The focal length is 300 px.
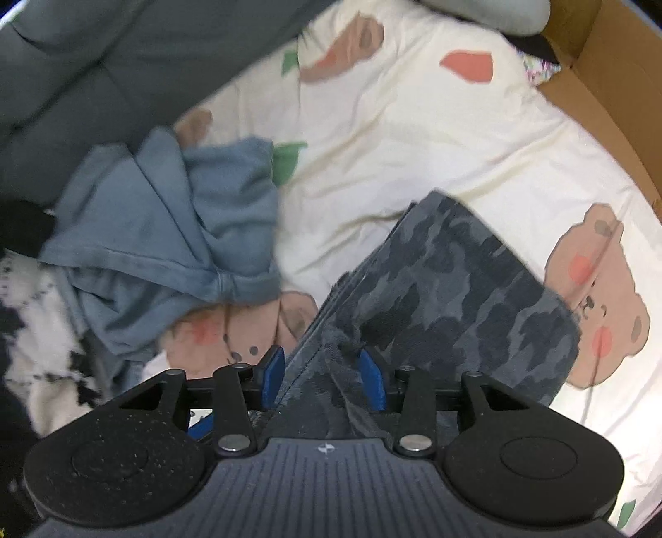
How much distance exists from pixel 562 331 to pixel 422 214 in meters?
0.19

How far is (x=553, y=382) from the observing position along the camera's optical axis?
0.23 meters

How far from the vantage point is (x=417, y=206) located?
0.928 feet

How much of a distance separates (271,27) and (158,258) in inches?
13.44

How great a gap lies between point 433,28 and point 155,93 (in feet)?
1.26

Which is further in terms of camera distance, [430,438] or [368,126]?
[368,126]

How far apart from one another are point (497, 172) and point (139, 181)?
0.42 m

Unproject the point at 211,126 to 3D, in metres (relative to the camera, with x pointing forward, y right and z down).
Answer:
(0.373, -0.170, -0.213)

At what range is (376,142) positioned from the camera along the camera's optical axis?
321 millimetres

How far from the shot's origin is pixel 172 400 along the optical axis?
0.07 metres

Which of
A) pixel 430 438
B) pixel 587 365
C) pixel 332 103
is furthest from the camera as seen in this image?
pixel 332 103

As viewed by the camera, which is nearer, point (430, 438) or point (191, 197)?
point (430, 438)

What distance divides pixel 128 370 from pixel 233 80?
0.45m

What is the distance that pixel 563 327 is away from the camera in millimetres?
238

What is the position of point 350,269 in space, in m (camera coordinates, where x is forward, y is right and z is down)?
(0.311, 0.019, -0.007)

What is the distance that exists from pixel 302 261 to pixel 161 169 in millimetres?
213

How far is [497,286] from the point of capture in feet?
0.85

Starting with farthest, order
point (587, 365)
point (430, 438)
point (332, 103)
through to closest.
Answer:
point (332, 103) → point (587, 365) → point (430, 438)

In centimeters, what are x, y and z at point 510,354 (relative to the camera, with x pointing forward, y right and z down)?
(24.8, 16.9, 7.3)

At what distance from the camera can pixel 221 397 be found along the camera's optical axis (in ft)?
0.23

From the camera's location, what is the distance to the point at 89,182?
329 mm

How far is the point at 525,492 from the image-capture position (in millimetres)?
37
